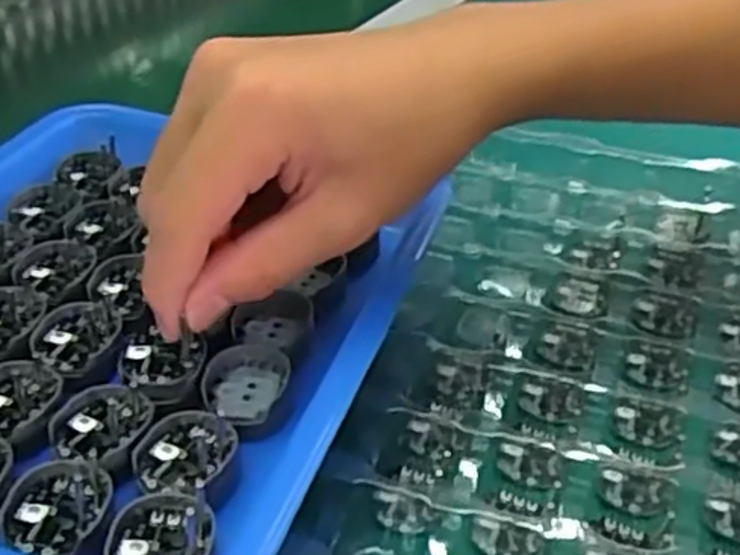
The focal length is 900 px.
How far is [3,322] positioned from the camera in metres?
0.286

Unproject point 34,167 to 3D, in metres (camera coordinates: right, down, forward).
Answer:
(-0.131, -0.043, 0.351)

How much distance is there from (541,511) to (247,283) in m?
0.112

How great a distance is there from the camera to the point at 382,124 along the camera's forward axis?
24.4 centimetres

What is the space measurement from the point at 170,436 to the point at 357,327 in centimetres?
6.5

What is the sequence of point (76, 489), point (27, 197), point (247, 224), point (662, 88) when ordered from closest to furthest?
point (76, 489)
point (247, 224)
point (662, 88)
point (27, 197)

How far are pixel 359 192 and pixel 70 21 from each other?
112.0 centimetres

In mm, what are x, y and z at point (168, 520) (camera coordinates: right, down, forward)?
(-51, 61, 226)

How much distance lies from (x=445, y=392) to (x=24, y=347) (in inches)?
5.49

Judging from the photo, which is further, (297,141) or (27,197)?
(27,197)

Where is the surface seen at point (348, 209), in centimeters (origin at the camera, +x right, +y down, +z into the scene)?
(-0.6, -1.9, 24.9)

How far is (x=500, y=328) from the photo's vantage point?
34.3 centimetres

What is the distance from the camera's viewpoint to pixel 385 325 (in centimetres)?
27.1

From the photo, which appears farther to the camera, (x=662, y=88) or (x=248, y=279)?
(x=662, y=88)

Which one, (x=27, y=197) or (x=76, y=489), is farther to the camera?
(x=27, y=197)

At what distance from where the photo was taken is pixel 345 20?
2.723 meters

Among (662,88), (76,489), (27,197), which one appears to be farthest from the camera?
(27,197)

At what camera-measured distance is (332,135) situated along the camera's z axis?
238 millimetres

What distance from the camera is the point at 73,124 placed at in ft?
1.216

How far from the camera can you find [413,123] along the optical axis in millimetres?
249

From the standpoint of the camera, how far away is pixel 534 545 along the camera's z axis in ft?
0.855

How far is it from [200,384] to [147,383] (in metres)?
0.015

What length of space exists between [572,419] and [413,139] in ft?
0.381
